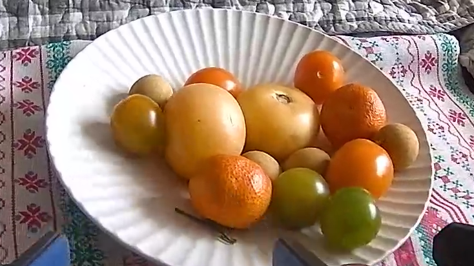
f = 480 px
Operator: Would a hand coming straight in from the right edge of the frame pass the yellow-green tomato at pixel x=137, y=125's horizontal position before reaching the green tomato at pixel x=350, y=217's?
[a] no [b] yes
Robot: [a] no
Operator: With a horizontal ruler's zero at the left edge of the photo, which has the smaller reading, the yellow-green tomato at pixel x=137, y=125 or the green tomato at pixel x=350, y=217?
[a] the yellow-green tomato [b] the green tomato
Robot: [a] the yellow-green tomato
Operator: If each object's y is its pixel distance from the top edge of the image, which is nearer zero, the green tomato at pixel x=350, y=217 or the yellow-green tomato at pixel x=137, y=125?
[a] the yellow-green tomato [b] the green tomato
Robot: [a] the yellow-green tomato
